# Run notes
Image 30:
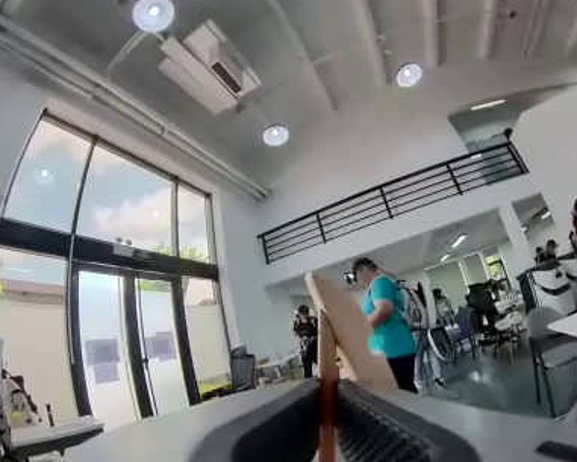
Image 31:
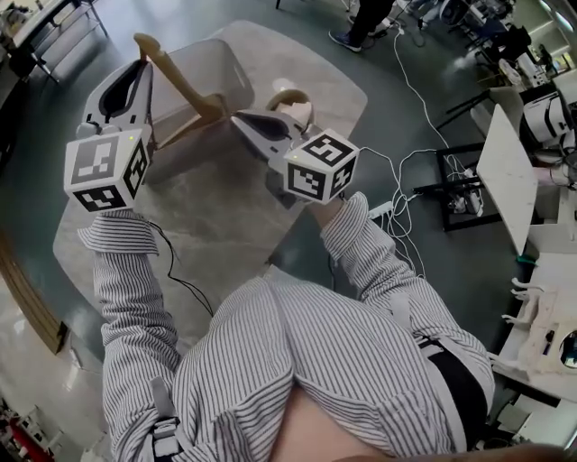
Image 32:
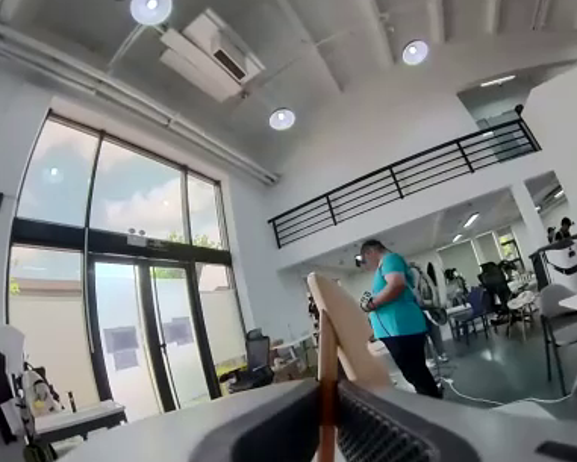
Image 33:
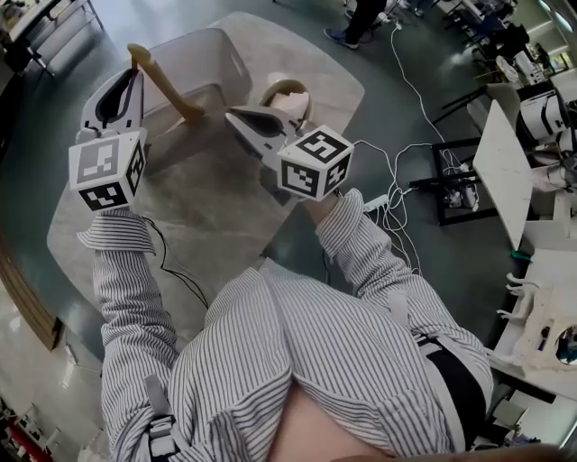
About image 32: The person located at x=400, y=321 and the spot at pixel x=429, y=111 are 5.15 meters apart.
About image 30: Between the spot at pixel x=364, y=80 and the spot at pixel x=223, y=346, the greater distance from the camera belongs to the spot at pixel x=364, y=80.
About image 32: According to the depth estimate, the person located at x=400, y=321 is 1.51 meters from the camera.
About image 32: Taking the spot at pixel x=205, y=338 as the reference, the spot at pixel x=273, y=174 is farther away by 2.79 meters.
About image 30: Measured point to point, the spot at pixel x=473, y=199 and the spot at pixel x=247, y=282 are 5.07 meters apart.
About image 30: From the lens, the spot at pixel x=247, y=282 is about 4.94 meters away.
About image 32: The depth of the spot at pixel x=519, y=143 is 3.44 meters.
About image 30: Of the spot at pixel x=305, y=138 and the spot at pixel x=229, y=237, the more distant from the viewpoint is the spot at pixel x=305, y=138.
